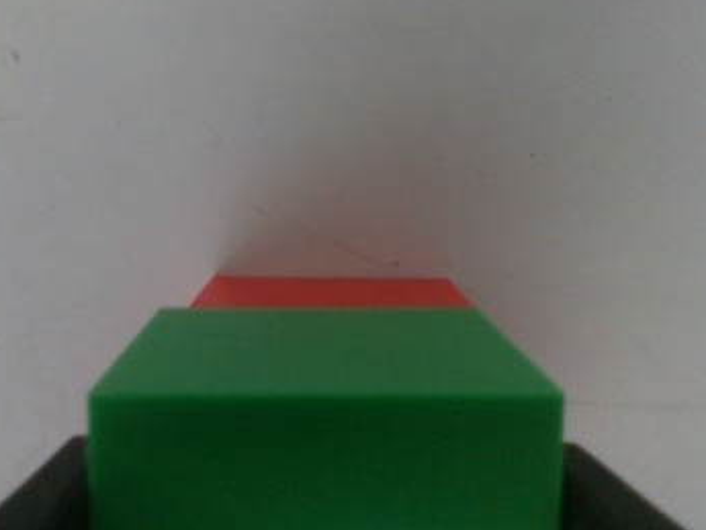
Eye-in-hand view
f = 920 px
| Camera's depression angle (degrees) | 81° |
